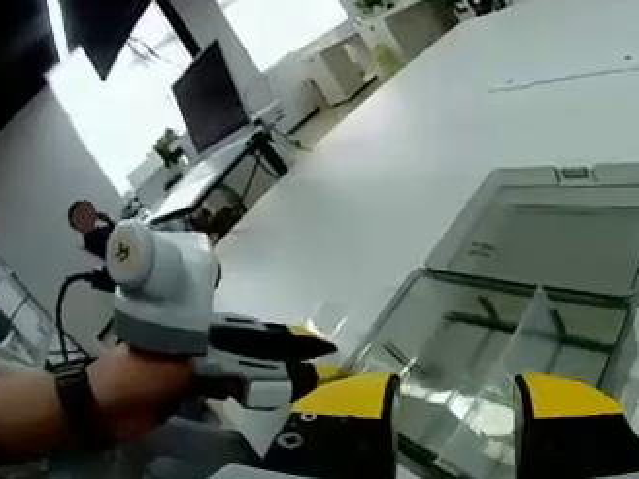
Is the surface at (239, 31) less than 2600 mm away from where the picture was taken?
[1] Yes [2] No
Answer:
2
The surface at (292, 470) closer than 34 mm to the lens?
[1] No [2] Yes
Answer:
1
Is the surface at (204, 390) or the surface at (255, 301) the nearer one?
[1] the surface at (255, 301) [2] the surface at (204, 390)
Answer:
2
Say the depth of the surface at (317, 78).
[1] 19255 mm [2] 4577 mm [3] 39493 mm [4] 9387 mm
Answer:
2
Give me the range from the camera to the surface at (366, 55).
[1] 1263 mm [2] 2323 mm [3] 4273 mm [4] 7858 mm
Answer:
3
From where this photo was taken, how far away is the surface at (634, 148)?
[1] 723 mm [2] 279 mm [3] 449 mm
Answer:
2
